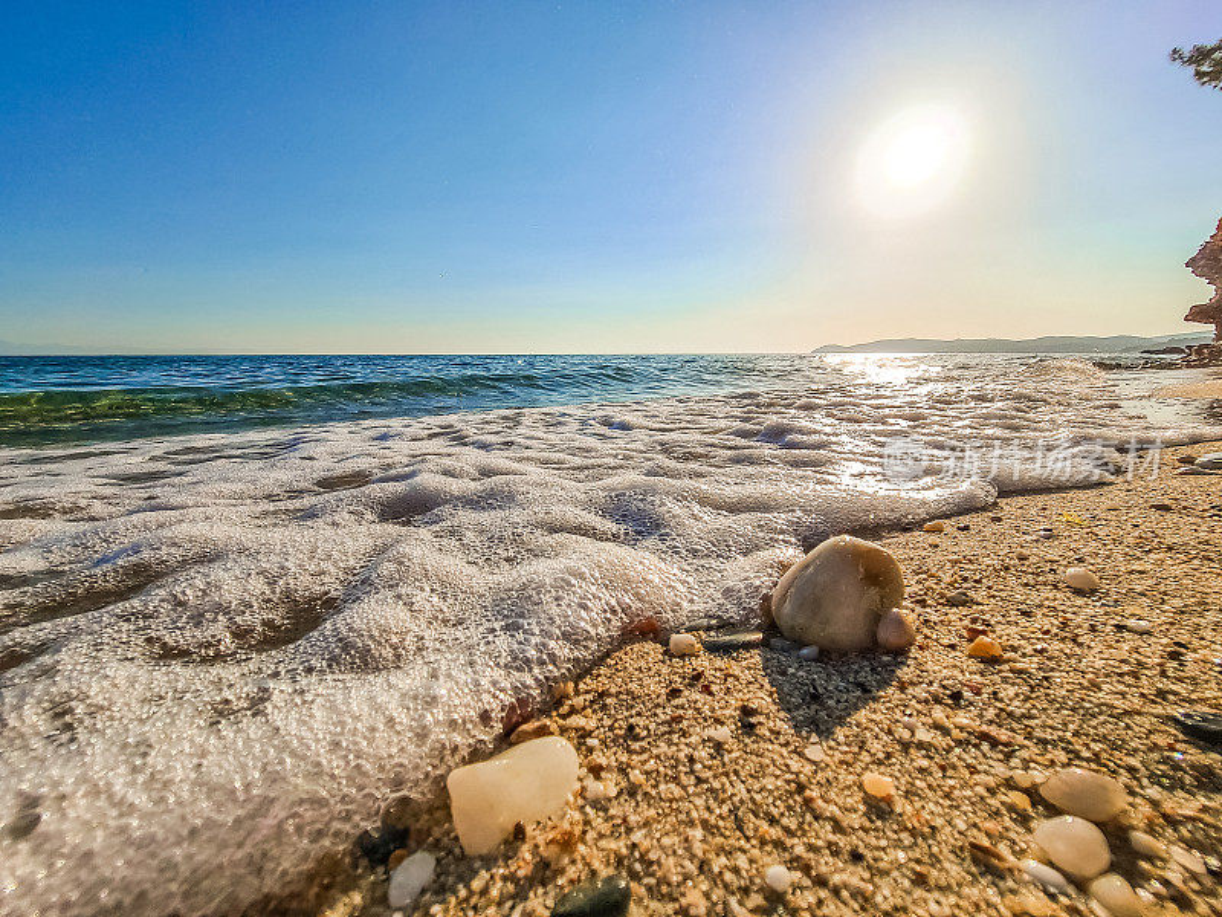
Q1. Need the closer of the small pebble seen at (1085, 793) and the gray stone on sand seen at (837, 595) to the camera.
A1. the small pebble

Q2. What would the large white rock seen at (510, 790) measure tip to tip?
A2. 4.6 centimeters

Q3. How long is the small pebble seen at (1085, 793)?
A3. 2.5 centimeters

